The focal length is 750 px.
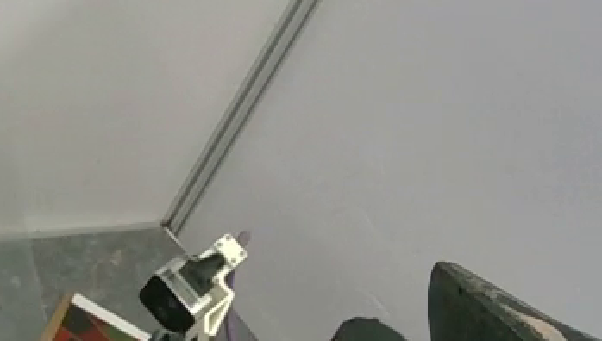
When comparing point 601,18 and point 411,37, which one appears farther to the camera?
point 411,37

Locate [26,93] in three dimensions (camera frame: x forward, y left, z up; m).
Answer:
(0.871, 0.332, 0.093)

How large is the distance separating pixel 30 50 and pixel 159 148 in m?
0.31

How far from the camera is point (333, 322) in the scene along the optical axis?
1.08 meters

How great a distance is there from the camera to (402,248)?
1.01 meters

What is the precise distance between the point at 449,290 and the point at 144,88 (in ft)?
2.98

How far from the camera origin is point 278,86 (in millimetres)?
1128

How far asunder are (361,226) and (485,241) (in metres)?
0.18

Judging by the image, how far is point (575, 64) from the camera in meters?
0.88

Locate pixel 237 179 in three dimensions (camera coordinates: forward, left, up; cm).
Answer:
(118.1, 10.5, -1.5)

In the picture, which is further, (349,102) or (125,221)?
(125,221)

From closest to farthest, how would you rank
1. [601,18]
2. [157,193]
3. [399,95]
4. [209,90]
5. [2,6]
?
[2,6] < [601,18] < [399,95] < [209,90] < [157,193]

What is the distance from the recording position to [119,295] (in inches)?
39.92

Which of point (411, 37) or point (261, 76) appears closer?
point (411, 37)

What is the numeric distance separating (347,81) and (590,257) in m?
0.39

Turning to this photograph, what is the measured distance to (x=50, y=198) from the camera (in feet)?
3.33

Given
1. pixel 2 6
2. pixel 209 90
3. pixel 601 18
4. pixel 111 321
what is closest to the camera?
pixel 2 6

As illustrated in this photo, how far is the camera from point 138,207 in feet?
3.82

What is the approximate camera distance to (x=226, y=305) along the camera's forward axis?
1.507 feet

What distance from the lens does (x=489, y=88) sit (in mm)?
937

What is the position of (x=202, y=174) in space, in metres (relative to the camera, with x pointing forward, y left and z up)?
(1.202, 0.163, -0.007)

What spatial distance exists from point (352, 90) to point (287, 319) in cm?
35.5

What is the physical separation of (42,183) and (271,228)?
13.79 inches
